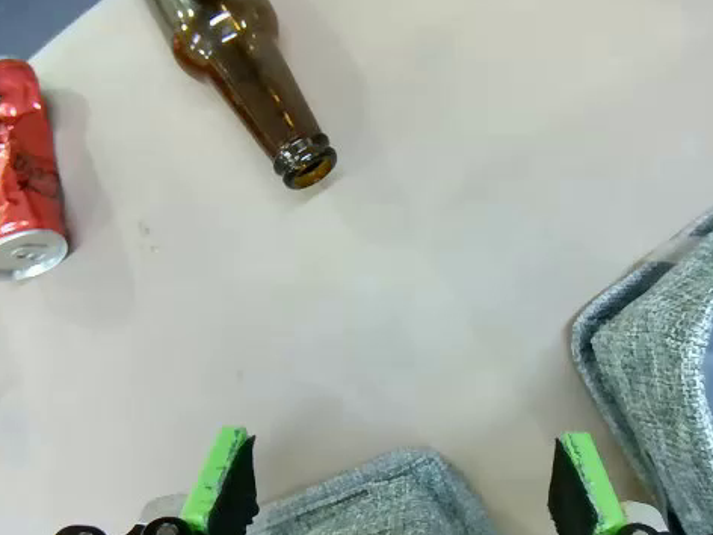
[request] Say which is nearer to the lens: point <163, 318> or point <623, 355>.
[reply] point <623, 355>
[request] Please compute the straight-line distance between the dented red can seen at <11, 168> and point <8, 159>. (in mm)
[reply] 6
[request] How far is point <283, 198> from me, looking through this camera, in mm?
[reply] 258
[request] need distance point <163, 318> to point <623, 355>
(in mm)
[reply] 207
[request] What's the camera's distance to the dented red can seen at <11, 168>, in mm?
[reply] 245
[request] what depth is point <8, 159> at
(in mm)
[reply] 245
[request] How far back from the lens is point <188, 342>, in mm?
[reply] 256
